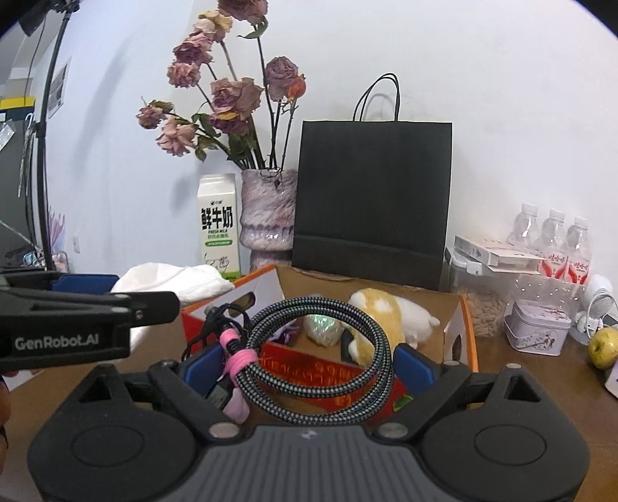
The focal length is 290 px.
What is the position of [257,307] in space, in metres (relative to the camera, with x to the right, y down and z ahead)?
(-0.085, 0.046, 0.452)

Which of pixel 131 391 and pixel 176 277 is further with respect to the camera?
pixel 176 277

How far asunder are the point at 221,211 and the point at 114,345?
0.437m

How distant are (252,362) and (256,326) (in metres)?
0.029

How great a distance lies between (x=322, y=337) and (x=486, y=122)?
0.468m

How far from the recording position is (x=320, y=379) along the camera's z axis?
25.4 centimetres

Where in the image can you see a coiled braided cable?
(321, 348)

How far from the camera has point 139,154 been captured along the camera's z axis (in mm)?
752

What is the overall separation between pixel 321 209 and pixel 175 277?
12.76 inches

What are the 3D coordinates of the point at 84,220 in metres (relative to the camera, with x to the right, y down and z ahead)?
(-1.069, -0.272, 1.023)

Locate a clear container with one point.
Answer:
(479, 305)

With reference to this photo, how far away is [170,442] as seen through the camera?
0.047m

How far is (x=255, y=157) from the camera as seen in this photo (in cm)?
46.8

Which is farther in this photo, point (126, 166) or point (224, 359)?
point (126, 166)

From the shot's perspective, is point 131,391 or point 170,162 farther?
point 170,162

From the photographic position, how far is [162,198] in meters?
0.757

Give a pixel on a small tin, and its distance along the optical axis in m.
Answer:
[537,328], 0.335 m

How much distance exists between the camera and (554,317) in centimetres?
32.7

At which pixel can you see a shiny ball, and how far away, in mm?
(325,328), 366 mm

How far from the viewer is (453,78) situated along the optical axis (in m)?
0.383

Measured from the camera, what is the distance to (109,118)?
77.0 cm

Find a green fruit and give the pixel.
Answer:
[605, 348]
